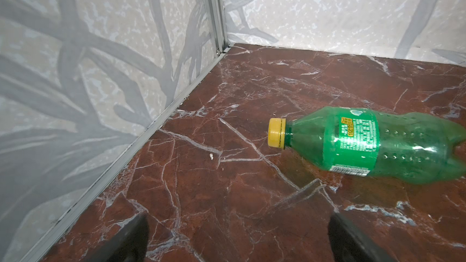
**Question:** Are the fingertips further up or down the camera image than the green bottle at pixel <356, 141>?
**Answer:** down

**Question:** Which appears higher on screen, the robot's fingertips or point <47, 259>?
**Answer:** the robot's fingertips

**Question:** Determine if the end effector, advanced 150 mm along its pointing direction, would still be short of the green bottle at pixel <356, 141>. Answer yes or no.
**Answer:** no

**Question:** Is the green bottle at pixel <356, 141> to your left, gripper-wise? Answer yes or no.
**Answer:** no

